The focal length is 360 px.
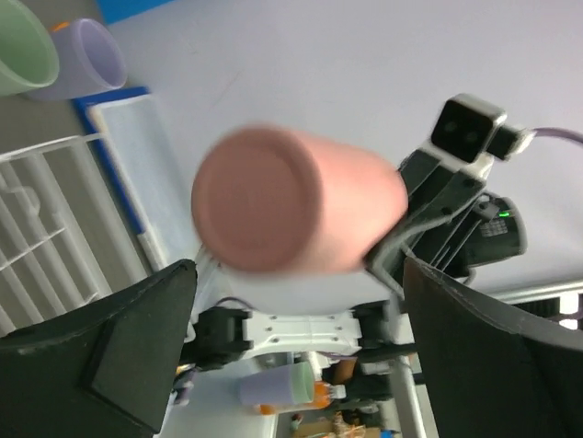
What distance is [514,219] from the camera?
1.014 feet

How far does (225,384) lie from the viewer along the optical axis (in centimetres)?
78.5

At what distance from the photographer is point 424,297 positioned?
121mm

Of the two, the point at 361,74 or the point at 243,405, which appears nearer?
the point at 361,74

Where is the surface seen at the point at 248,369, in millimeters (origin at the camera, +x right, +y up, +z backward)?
(-109, -384, -914)

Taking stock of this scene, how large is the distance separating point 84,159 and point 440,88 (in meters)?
0.621

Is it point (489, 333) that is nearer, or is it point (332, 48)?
point (489, 333)

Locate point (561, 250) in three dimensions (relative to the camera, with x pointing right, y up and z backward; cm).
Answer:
(59.8, -7.0, -78.1)

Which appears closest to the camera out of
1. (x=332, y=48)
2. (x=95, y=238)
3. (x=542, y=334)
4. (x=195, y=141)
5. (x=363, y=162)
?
(x=542, y=334)

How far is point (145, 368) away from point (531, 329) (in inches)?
3.88

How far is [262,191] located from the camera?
14.2 centimetres

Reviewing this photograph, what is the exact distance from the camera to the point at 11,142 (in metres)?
0.399

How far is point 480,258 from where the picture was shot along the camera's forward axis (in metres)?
0.321

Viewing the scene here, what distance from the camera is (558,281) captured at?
81.1 centimetres

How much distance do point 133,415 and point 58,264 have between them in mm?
406

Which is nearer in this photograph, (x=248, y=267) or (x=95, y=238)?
(x=248, y=267)

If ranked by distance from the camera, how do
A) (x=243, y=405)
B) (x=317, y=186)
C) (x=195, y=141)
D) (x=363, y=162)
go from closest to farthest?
1. (x=317, y=186)
2. (x=363, y=162)
3. (x=195, y=141)
4. (x=243, y=405)

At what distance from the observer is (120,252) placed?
537mm

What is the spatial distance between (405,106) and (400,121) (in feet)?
0.095

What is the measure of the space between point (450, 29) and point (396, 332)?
535mm

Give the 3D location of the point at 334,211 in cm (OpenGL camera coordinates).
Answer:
(1.7, 0.3, -14.0)

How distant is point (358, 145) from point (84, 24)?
0.503 m

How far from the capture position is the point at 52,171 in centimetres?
44.6
